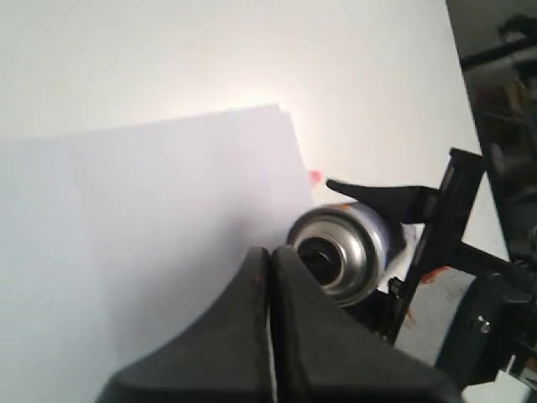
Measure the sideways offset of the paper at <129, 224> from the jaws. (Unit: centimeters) 9.0 cm to the left
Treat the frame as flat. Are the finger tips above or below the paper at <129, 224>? below
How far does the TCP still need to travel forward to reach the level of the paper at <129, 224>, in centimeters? 13.8 cm
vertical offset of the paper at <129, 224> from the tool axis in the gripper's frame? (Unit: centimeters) 4.6 cm down
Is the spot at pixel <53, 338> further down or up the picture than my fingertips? down
